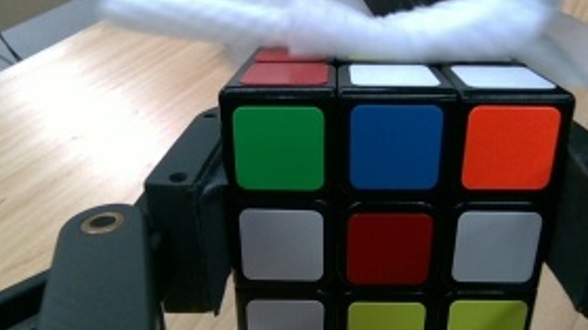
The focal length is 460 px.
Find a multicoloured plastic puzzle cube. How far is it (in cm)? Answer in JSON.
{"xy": [387, 232], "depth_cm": 8.1}
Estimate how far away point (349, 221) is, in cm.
8.0
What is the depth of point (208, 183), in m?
0.076
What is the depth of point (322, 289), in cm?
8.4
